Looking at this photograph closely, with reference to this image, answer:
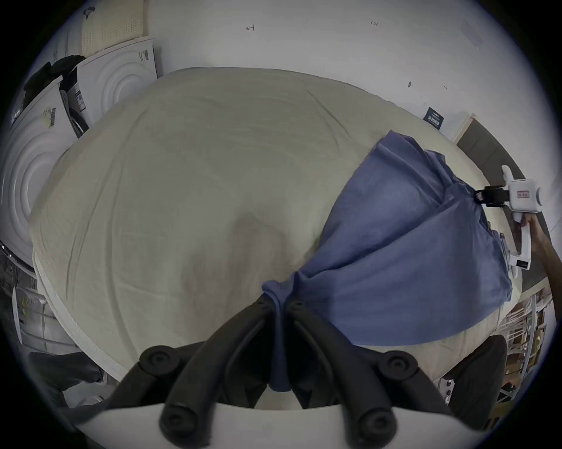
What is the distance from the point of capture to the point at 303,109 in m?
0.281

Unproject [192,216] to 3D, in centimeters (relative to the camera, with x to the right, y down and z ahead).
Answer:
(-8.5, -0.9, 14.4)

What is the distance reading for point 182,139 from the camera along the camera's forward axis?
19.6cm

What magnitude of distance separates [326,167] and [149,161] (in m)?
0.242

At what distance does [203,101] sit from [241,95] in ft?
0.288

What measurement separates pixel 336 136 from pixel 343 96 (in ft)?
1.211

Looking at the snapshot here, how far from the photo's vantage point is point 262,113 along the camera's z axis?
249 millimetres

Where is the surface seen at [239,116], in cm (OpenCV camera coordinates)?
(-7.1, -18.5, 23.7)

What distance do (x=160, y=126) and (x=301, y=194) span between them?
0.955 feet

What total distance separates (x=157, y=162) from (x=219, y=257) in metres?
0.164

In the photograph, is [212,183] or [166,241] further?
[212,183]

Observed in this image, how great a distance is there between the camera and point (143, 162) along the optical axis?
0.559 feet

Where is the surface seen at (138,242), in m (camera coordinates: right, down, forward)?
(-0.140, 0.017, 0.123)

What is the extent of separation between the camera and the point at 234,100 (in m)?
0.278

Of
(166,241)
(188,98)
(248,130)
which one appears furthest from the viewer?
(188,98)

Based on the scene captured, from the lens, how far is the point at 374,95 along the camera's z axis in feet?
2.112

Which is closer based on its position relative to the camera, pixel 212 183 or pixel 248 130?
pixel 212 183

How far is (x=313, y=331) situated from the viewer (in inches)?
2.69

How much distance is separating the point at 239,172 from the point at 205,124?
0.449 ft

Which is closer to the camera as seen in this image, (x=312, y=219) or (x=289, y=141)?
(x=312, y=219)

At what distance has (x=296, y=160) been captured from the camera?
0.191 m

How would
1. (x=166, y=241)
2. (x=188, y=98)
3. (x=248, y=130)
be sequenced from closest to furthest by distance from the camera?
(x=166, y=241), (x=248, y=130), (x=188, y=98)

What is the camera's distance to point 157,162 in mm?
172
